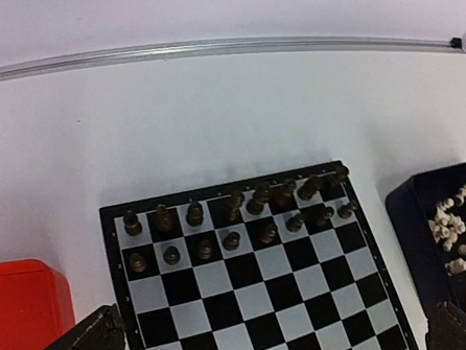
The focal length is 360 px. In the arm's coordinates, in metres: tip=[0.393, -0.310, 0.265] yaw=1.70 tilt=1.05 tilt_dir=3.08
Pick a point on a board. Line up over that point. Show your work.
Board: pixel (289, 321)
Spot straight below the gripper: (193, 342)
Gap right in the image ~ 0.091 m
Gap up in the image ~ 0.025 m
Image right, in the arm's axes = (cos(yaw), sin(yaw)) = (cos(1.70), sin(1.70)) = (-0.129, 0.992)
Image up, in the arm's axes = (-sin(yaw), cos(yaw)) = (-0.992, -0.129)
Move = gap right * image right + gap up * image up = 0.091 * (-0.129, 0.992) + 0.025 * (-0.992, -0.129) = (-0.037, 0.087) m
Target = tip + move = (0.393, -0.310) + (-0.037, 0.087) = (0.356, -0.223) m
Distance to move = sqrt((-0.037)**2 + 0.087**2) = 0.095 m
Already lined up (within 0.02 m)? 0.095 >= 0.02, so no
